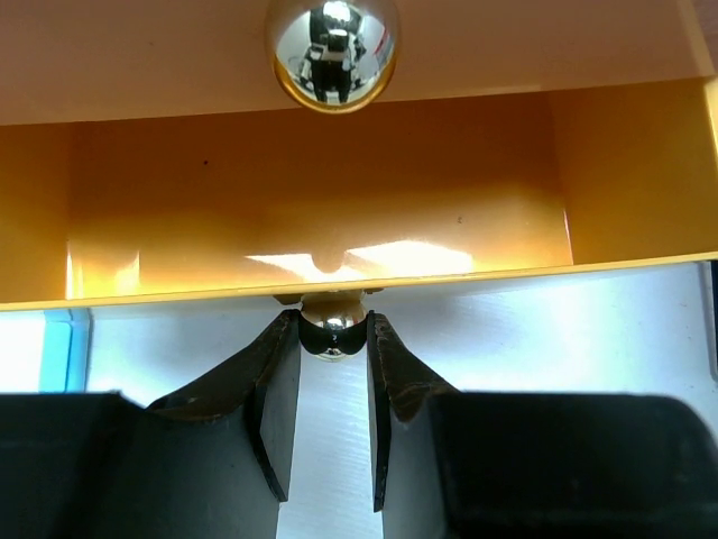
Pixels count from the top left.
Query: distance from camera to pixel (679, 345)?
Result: About 29 cm
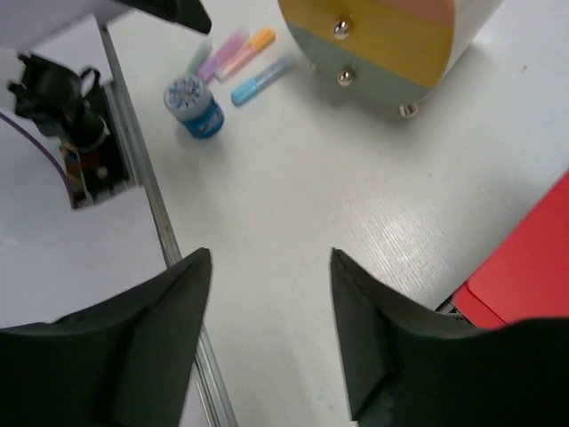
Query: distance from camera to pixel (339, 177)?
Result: About 47 cm
